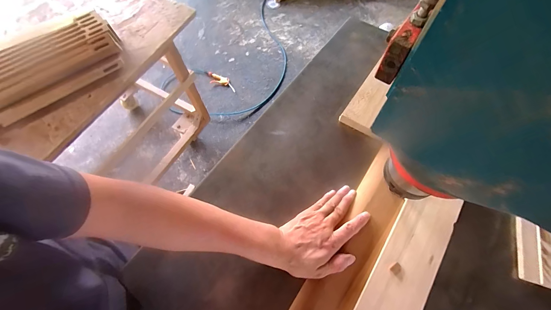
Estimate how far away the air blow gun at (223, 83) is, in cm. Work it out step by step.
Opposite edges: (207, 72), (235, 92)
Real size ≈ 24.5 cm
Apparent size = √((235 − 207)² + (92 − 72)²) = 34 px
Focal length ≈ 250 px
Distance = focal length × real size / apparent size = 250 × 24.5 / 34 = 180.1 cm
